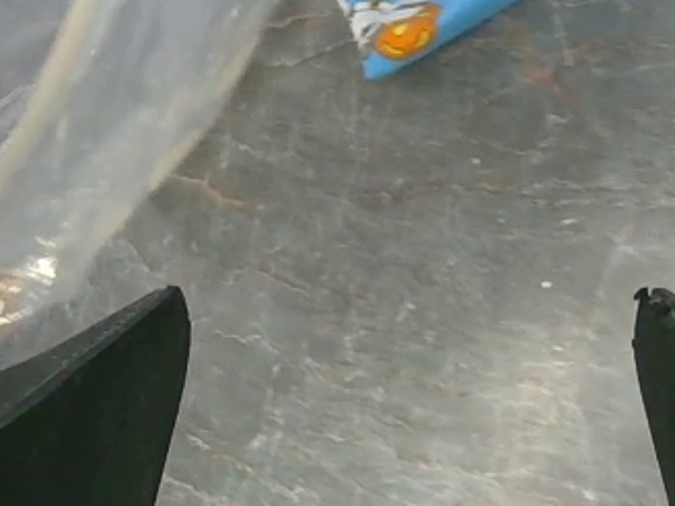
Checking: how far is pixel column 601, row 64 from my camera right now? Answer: 31.6 cm
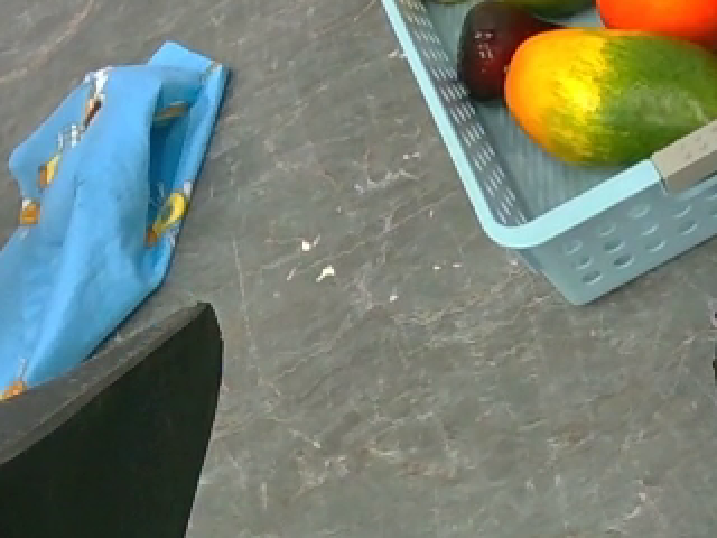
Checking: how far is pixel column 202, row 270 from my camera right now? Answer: 51.3 cm
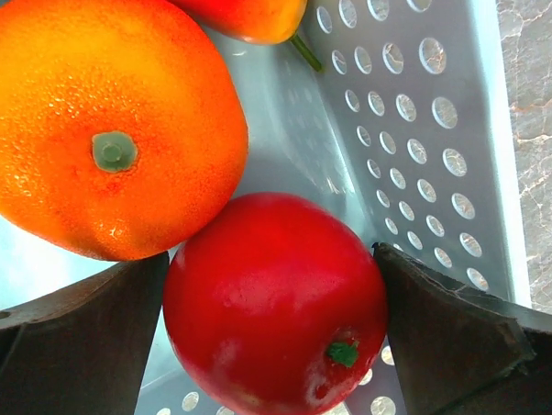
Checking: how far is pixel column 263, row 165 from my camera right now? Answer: 15.7 cm
